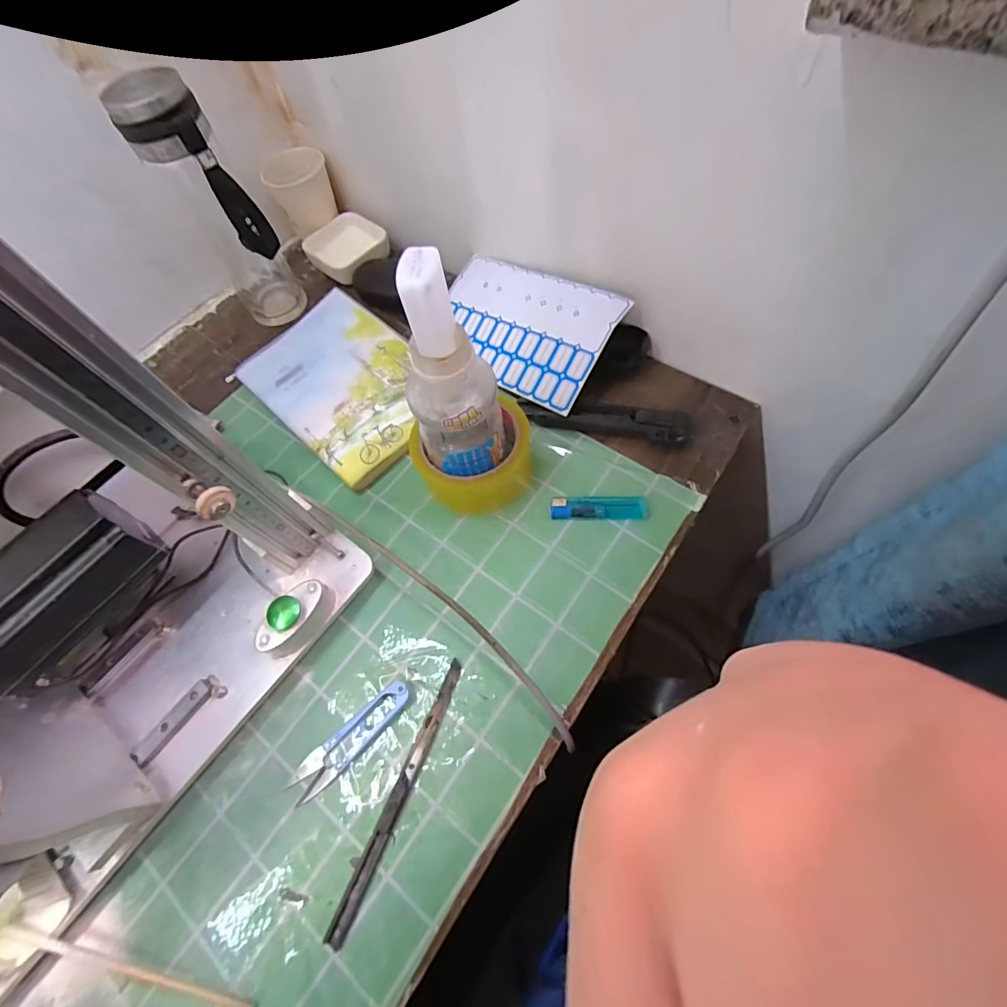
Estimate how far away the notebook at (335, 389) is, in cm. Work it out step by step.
Edge pixels: (283, 332), (406, 452)
True size ≈ 16.9 cm
Size in the image = √((406 - 283)² + (452 - 332)²) = 172 px
Focal length ≈ 460 px
Distance from the camera = focal length × true size / size in the image = 460 × 16.9 / 172 = 45.2 cm
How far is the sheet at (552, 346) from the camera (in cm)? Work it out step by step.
Edge pixels: (449, 288), (598, 357)
True size ≈ 16.1 cm
Size in the image = √((598 - 449)² + (357 - 288)²) = 164 px
Distance from the camera = focal length × true size / size in the image = 460 × 16.1 / 164 = 45.2 cm
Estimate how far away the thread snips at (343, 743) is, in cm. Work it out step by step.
Edge pixels: (291, 786), (409, 683)
True size ≈ 11.0 cm
Size in the image = √((409 - 291)² + (786 - 683)²) = 157 px
Distance from the camera = focal length × true size / size in the image = 460 × 11.0 / 157 = 32.2 cm
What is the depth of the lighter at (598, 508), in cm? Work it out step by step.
Edge pixels: (550, 508), (646, 508)
True size ≈ 8.0 cm
Size in the image = 646 - 550 = 96 px
Distance from the camera = focal length × true size / size in the image = 460 × 8.0 / 96 = 38.3 cm
